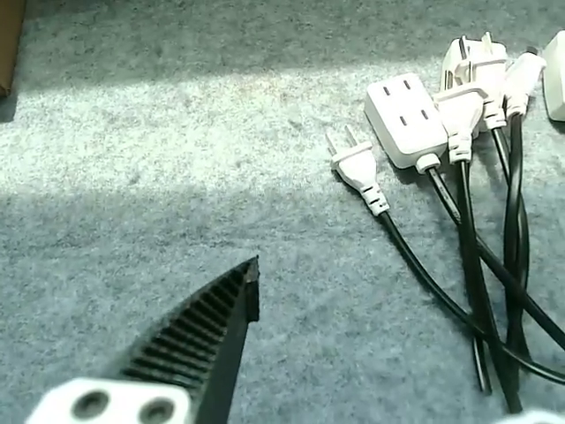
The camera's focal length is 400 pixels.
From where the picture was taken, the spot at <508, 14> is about 25.3 cm away.
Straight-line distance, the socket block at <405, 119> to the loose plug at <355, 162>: 3.3 cm.
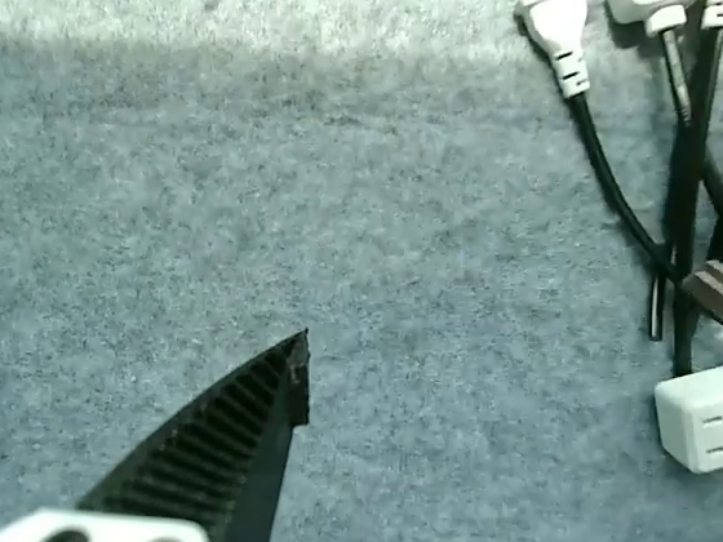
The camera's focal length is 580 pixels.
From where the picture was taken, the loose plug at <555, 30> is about 20.4 cm away.
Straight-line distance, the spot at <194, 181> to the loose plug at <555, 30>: 14.1 cm.
